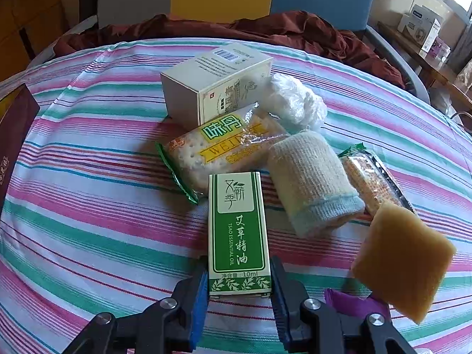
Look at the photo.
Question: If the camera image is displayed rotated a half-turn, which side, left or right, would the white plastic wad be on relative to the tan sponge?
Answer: right

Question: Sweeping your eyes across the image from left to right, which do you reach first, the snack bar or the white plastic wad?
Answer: the white plastic wad

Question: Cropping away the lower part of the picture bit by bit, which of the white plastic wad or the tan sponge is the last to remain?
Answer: the white plastic wad

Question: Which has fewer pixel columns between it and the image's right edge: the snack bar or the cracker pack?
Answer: the snack bar

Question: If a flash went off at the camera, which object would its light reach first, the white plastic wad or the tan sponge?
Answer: the tan sponge

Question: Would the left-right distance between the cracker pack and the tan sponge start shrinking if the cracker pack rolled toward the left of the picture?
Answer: no

